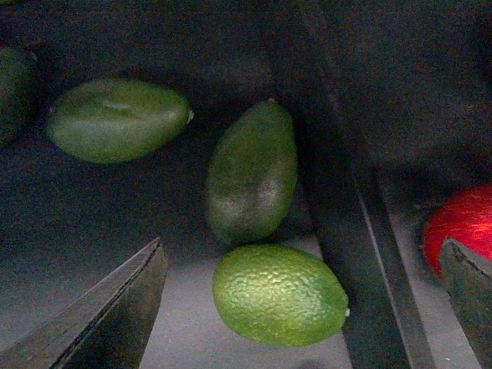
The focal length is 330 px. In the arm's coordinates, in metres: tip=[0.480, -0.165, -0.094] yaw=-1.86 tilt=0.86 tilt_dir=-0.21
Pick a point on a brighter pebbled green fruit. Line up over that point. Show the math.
Brighter pebbled green fruit: pixel (281, 294)
Where the gripper would land: (295, 265)
Error right in the picture ≈ -0.007 m
Error up in the picture ≈ -0.015 m
Picture right, in the arm's axes = (cos(yaw), sin(yaw)) = (cos(-1.86), sin(-1.86)) = (-0.285, -0.958)
Picture up, in the arm's axes = (-sin(yaw), cos(yaw)) = (0.958, -0.285)
Move = error right × picture right + error up × picture up = -0.007 × (-0.285, -0.958) + (-0.015) × (0.958, -0.285) = (-0.012, 0.011) m
Target = tip + move = (0.480, -0.165) + (-0.012, 0.011) = (0.468, -0.154) m
Distance to move = √((-0.012)² + 0.011²) = 0.016 m
Lined up before moving (within 0.02 m)? 0.016 < 0.02, so yes
